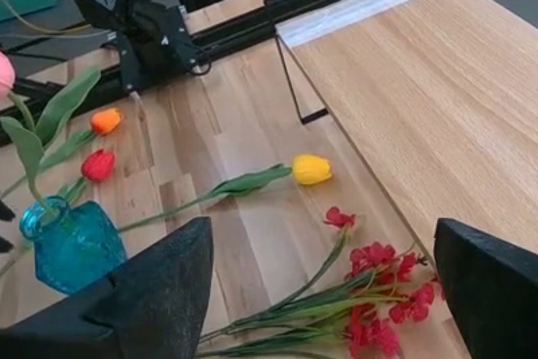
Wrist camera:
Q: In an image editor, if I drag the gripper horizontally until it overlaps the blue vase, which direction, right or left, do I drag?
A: left
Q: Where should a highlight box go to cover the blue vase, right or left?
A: left
